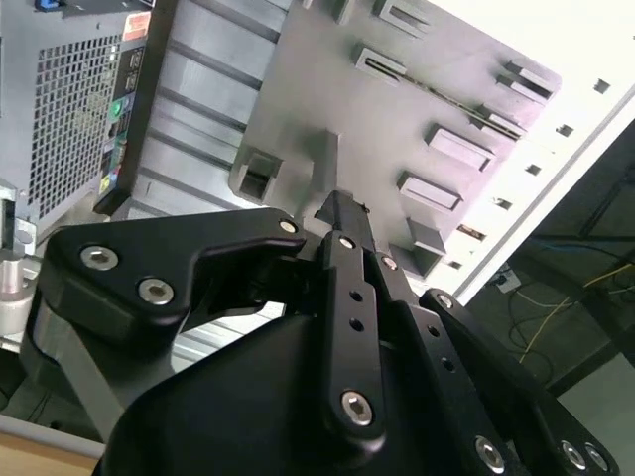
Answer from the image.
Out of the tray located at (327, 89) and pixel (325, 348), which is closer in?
pixel (325, 348)
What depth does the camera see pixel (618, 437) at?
146.2cm
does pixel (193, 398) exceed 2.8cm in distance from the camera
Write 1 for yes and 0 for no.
1
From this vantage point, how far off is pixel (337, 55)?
30.4cm
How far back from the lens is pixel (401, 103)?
32.0cm
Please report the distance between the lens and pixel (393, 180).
35.6cm
